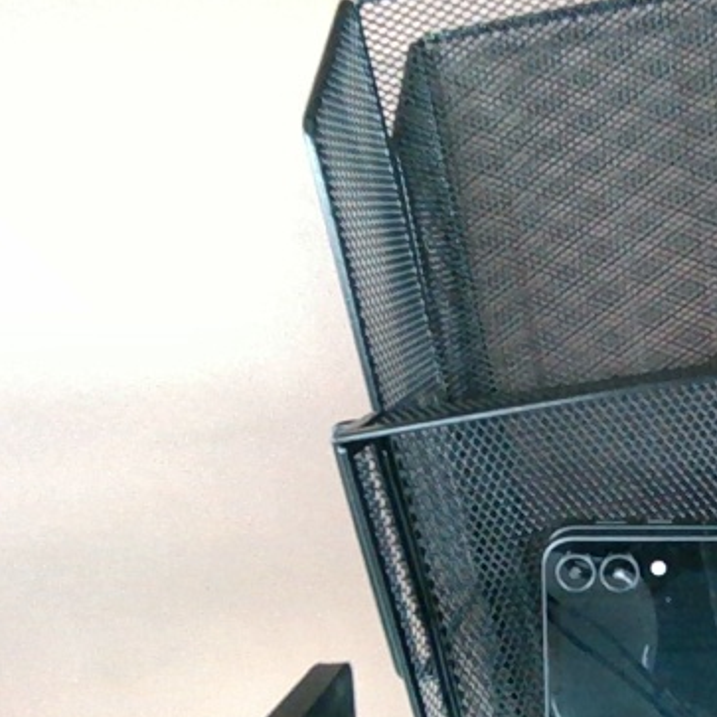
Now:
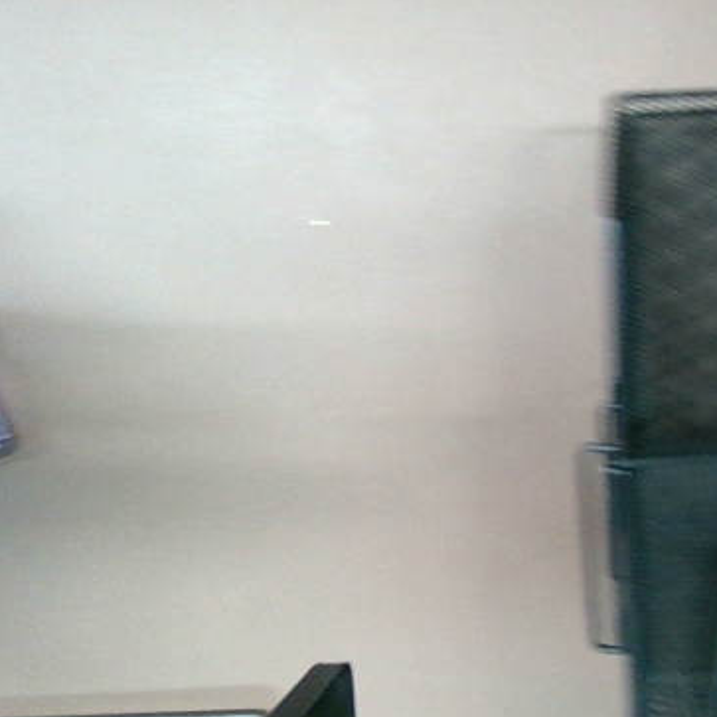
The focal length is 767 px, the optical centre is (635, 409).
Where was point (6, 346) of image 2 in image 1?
out of view
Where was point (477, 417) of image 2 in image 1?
[297, 414]
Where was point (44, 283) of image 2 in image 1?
out of view
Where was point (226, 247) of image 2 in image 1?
out of view
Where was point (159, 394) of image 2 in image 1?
out of view
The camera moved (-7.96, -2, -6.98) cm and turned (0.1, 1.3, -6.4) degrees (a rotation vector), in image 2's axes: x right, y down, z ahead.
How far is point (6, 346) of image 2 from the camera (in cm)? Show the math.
Same point in image 1: out of view, so can't triangulate
Depth ≈ 42.3 cm
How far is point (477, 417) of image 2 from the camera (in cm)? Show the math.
Same point in image 1: (297, 414)
Lens distortion: small
Without the rotation = (297, 414) rotated by (-0.1, -1.3, 6.4) degrees = (278, 376)
Shift in x = 278 − 477 = -199 px
Pixels from centre = 278 − 635 = -357 px
Depth = (focal length × move right − pixels from centre × move ahead) / shift = (767 × (-7.96) − (-357) × (-6.98)) / (-199) = (-6105.32 − 2491.86) / (-199) = -8597.18 / (-199) = 43.2 cm
